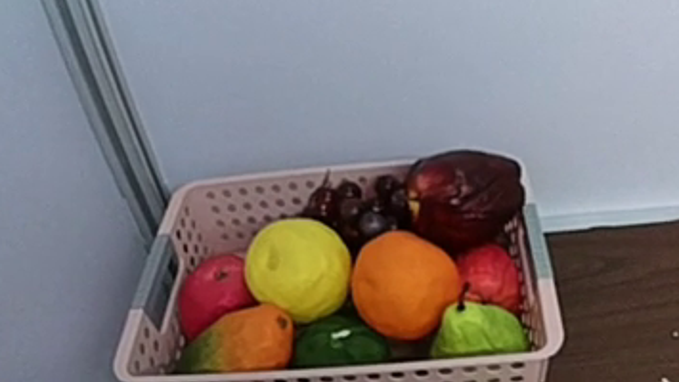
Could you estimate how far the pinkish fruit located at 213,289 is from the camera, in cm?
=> 45.8 cm
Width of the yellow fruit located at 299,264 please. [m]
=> 0.075 m
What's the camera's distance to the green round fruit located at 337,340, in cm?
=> 43.4 cm
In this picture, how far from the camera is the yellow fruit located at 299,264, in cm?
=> 42.9 cm
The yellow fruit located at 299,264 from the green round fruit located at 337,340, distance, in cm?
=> 5.8 cm
